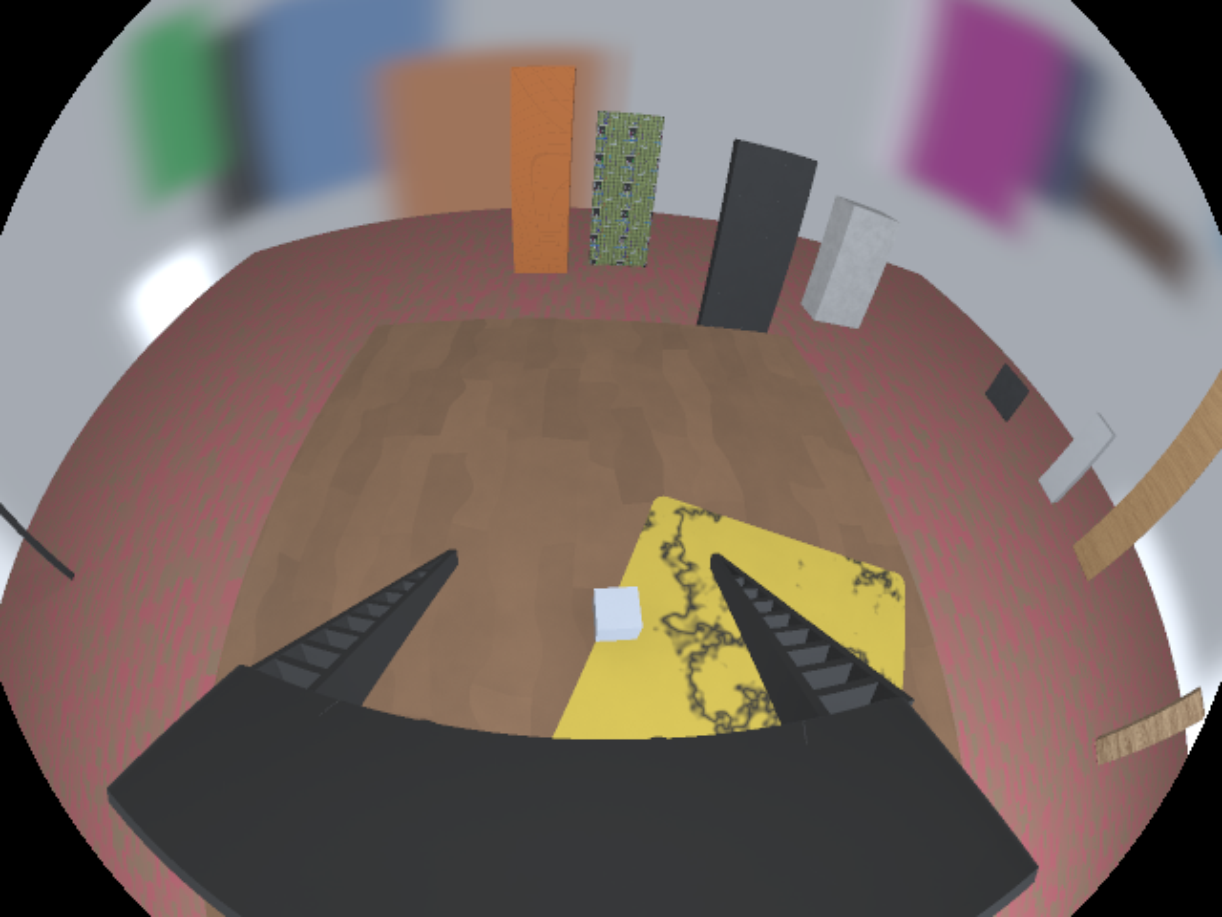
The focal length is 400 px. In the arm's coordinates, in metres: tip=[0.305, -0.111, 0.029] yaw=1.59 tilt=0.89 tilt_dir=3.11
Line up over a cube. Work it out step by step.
Cube: pixel (617, 614)
Going straight down, the gripper lands at: (580, 646)
Offset right in the image ≈ 0.022 m
Offset up in the image ≈ 0.014 m
Image right, in the arm's axes = (cos(yaw), sin(yaw)) = (cos(1.59), sin(1.59)) = (-0.019, 1.000)
Image up, in the arm's axes = (-sin(yaw), cos(yaw)) = (-1.000, -0.019)
Move = offset right * image right + offset up * image up = 0.022 * (-0.019, 1.000) + 0.014 * (-1.000, -0.019) = (-0.014, 0.022) m
Target = tip + move = (0.305, -0.111) + (-0.014, 0.022) = (0.291, -0.089) m
Length of the move = sqrt((-0.014)^2 + 0.022^2) = 0.026 m
Already lined up (within 0.02 m)? 0.026 >= 0.02, so no
